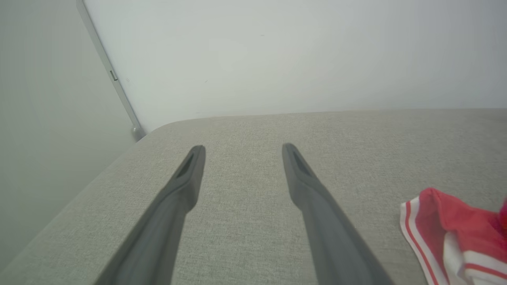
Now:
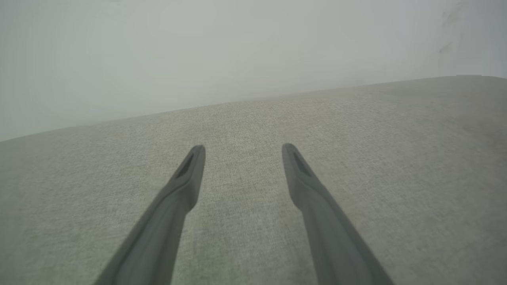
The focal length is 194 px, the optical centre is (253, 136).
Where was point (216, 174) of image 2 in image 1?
[340, 151]
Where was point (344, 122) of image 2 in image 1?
[433, 134]
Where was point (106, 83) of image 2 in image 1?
[244, 89]
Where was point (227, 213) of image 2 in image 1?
[350, 168]
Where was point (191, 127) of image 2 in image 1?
[315, 124]
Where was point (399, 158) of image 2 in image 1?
[470, 161]
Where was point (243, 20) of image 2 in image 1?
[353, 47]
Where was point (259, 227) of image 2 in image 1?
[368, 177]
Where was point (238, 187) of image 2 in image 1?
[354, 159]
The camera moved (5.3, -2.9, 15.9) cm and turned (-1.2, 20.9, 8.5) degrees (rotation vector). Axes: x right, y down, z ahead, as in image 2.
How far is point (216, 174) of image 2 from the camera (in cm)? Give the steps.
In image 1: (340, 151)
Lens distortion: small
With the camera's turn undone = (340, 151) rotated by (1.2, -20.9, -8.5) degrees = (265, 139)
Parallax in x = 265 - 216 = 49 px
Pixels from centre = 265 - 253 = 12 px
Depth = (focal length × move right - pixels from centre × move ahead) / parallax = (194 × 5.3 - 12 × 15.9) / 49 = (1028.2 - 190.8) / 49 = 837.4 / 49 = 17.1 cm
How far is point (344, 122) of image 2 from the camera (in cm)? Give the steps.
In image 1: (433, 134)
Lens distortion: too large to triangulate
Estimated depth ≈ 23.2 cm
